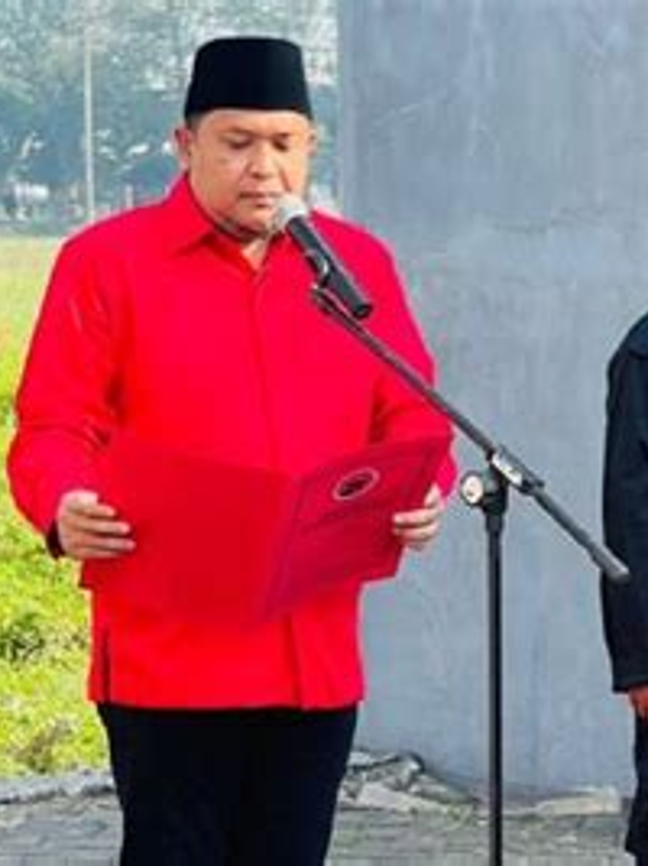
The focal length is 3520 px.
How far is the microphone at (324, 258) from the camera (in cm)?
510.2
